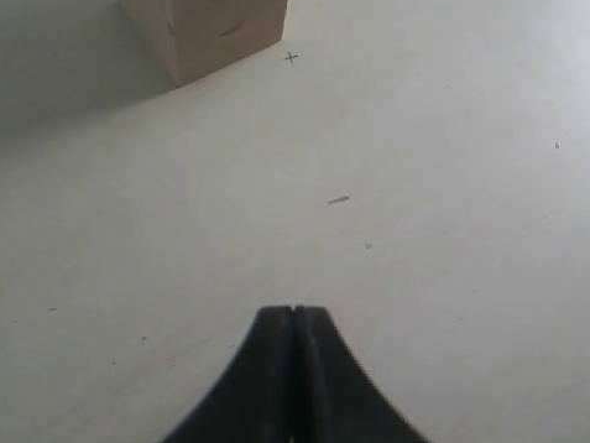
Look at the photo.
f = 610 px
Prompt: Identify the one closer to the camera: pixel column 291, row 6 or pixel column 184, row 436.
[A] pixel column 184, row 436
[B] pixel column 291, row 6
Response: A

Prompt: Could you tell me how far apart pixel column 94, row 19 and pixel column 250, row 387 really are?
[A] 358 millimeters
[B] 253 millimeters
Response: A

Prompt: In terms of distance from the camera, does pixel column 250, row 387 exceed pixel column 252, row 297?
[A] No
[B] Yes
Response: A

